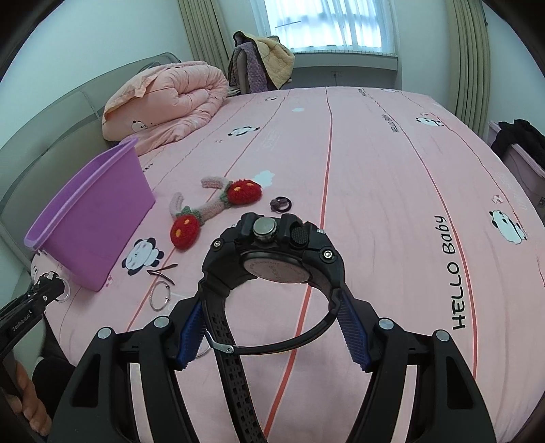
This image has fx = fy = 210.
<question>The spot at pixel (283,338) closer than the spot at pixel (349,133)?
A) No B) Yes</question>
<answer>B) Yes</answer>
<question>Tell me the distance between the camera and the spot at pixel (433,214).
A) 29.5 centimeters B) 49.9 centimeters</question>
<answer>A) 29.5 centimeters</answer>
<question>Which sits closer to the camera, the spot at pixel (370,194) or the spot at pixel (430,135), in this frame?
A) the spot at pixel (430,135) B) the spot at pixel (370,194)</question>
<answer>B) the spot at pixel (370,194)</answer>
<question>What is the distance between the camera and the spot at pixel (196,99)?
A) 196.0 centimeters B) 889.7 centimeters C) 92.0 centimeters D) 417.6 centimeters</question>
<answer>C) 92.0 centimeters</answer>
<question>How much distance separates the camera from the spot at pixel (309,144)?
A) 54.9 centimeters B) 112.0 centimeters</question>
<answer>A) 54.9 centimeters</answer>
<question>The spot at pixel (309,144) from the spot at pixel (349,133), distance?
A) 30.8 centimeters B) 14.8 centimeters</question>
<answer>B) 14.8 centimeters</answer>
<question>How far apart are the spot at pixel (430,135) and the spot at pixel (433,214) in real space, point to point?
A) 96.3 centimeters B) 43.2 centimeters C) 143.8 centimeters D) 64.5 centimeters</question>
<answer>B) 43.2 centimeters</answer>
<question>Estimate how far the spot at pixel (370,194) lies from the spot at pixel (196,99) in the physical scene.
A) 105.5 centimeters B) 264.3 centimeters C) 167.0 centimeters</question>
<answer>A) 105.5 centimeters</answer>
